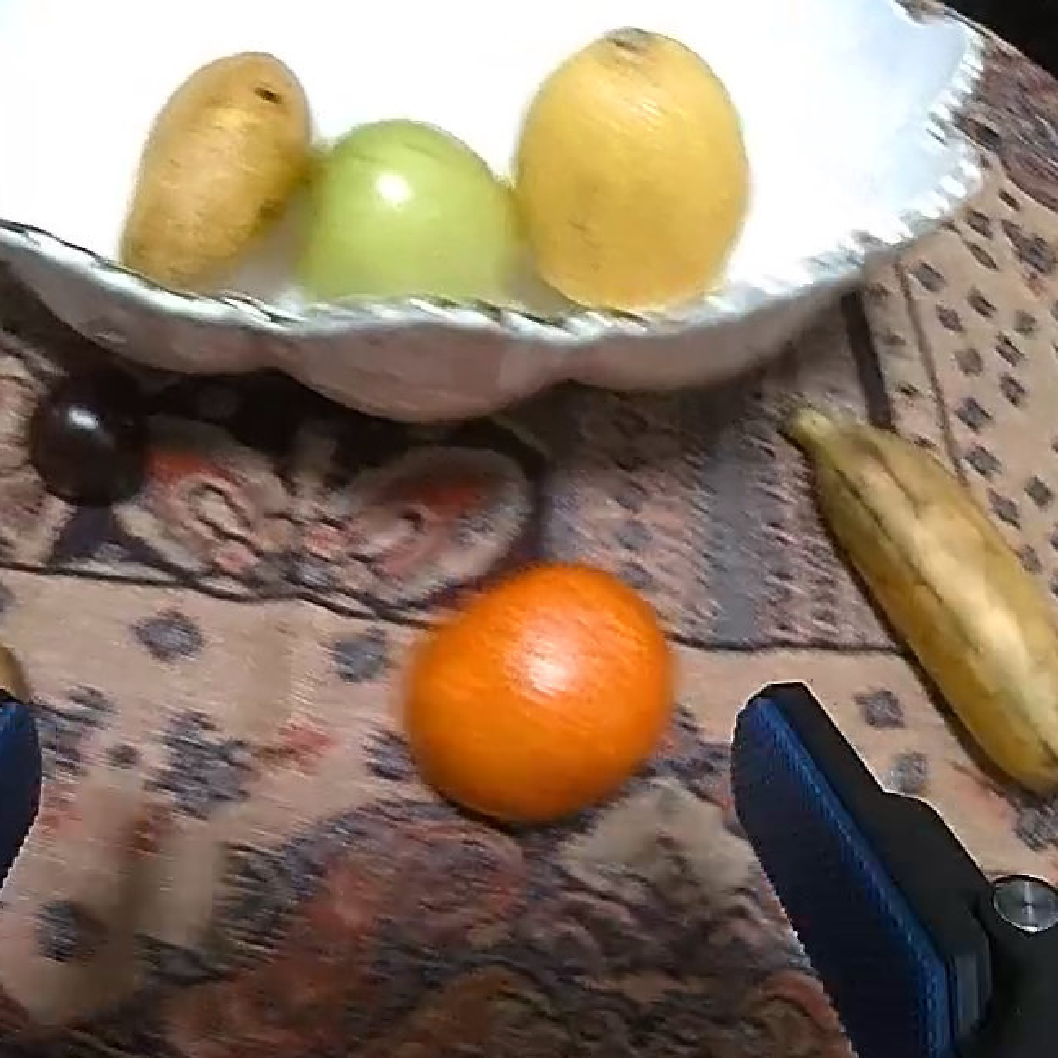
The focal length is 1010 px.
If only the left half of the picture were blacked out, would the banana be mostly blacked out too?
no

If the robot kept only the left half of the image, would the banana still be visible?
no

